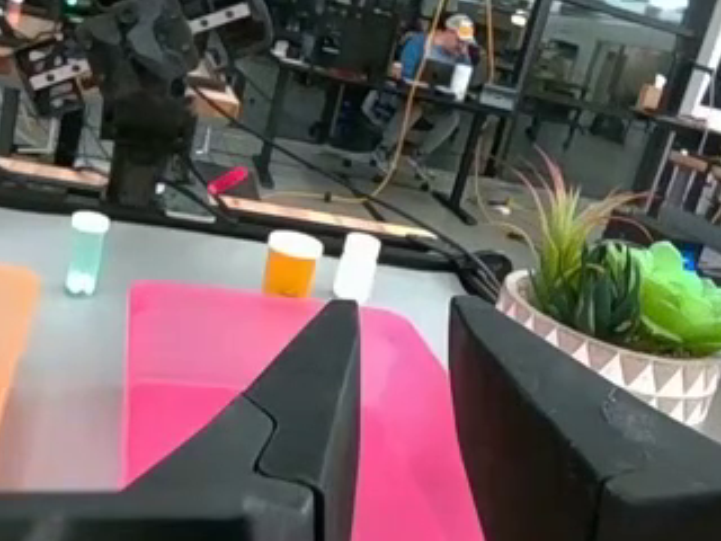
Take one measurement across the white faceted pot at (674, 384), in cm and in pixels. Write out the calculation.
Real span: about 12.2 cm
Edges: (498, 302), (714, 393)
Span in pixels = sqrt((714 - 498)^2 + (393 - 302)^2) = 234 px
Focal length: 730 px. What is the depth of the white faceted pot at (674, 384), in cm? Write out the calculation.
Depth = focal length * real span / span in pixels = 730 * 12.2 / 234 = 38.1 cm
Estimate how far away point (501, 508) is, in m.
0.08
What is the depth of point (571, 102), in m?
4.97
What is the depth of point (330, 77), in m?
3.72
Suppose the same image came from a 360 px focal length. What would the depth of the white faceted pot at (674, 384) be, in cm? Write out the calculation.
Depth = focal length * real span / span in pixels = 360 * 12.2 / 234 = 18.8 cm
